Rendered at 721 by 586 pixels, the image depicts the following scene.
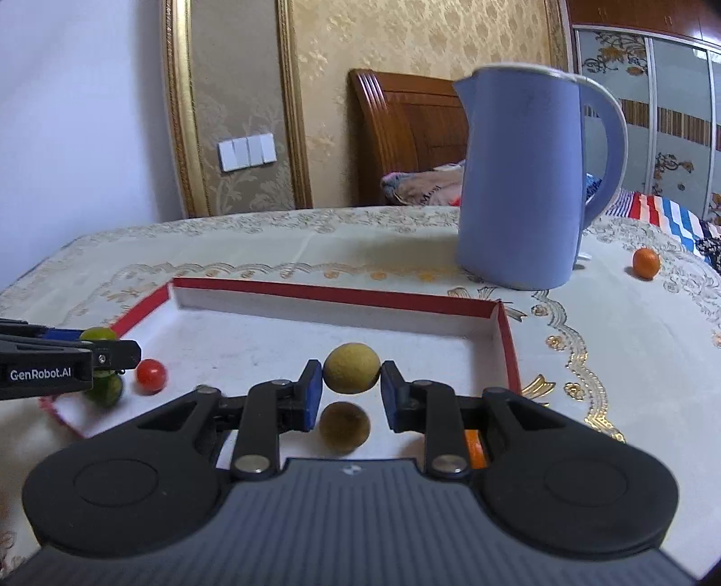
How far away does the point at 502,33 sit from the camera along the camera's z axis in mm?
1448

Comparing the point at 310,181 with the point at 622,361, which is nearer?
the point at 622,361

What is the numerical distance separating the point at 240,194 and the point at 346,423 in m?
0.93

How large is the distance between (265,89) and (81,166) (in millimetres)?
608

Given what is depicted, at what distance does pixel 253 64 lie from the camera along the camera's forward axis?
0.83m

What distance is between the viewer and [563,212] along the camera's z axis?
0.29 metres

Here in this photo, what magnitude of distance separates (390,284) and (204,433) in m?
0.29

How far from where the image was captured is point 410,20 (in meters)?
1.11

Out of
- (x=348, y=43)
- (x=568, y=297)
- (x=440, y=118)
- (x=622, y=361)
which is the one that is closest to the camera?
(x=622, y=361)

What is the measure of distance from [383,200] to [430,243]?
748 mm

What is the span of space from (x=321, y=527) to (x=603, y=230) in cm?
62.8

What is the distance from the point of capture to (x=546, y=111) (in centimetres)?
25.2

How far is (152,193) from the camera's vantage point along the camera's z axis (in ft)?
2.86

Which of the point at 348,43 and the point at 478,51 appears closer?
the point at 348,43

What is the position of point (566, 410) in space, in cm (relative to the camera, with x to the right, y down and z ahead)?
(14.7, 8.5, 18.3)

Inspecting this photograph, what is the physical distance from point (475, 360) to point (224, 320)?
0.742 ft

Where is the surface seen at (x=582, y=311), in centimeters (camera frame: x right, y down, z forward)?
(23.1, 2.6, 27.6)

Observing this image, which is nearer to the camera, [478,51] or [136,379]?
[136,379]

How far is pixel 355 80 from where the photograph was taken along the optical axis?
1.05 metres

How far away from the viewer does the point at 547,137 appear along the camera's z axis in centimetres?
26.3

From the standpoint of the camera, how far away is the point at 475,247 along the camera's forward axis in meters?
0.35

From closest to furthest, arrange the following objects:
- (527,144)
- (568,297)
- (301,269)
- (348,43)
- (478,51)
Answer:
(527,144)
(568,297)
(301,269)
(348,43)
(478,51)

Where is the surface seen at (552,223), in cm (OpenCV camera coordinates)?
(20.6, -6.3, 29.5)
